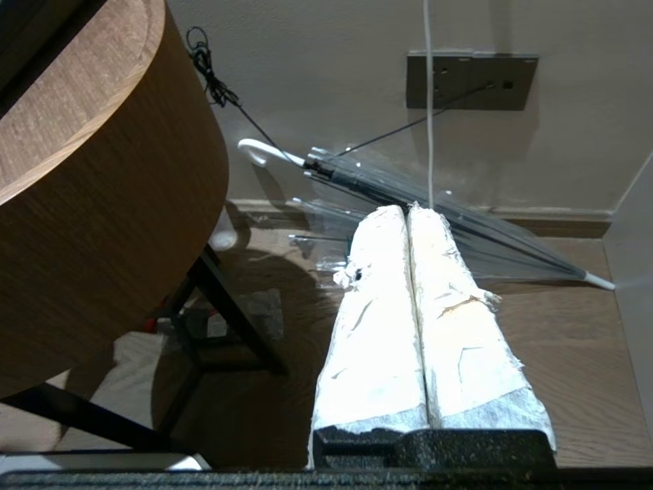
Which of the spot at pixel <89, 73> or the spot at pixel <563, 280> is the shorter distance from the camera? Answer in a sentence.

Comparing how far the spot at pixel <89, 73> and the spot at pixel <563, 280> are from the camera, the nearer is the spot at pixel <89, 73>.

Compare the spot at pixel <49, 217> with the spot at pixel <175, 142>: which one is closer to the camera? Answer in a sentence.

Of the spot at pixel <49, 217> and the spot at pixel <175, 142>, the lower depth value goes to the spot at pixel <49, 217>.

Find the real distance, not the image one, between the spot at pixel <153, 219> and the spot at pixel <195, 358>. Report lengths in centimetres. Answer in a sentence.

In the real scene, the spot at pixel <153, 219> and the spot at pixel <195, 358> are separated by 54.5 cm, point to point.

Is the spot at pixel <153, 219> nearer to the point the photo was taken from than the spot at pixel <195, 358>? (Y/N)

Y

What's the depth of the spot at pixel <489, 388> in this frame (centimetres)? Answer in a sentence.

The z-distance from the camera to the spot at pixel <489, 388> is 7.2 cm.

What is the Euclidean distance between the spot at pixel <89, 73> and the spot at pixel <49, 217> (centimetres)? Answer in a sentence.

Measured point to point, the spot at pixel <89, 73> and the spot at pixel <49, 217> are 11.8 cm apart.

